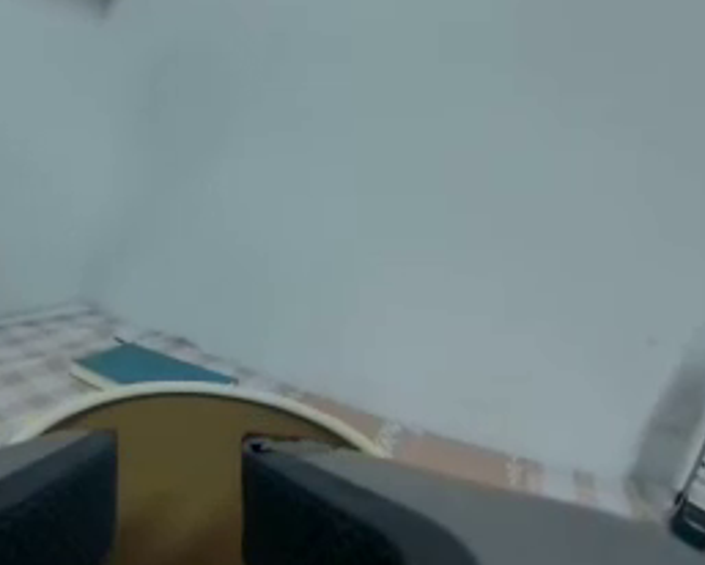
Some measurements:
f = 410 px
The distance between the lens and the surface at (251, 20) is 59.8 cm.
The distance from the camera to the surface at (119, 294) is 76.9 cm.
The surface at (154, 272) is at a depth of 73.0 cm.
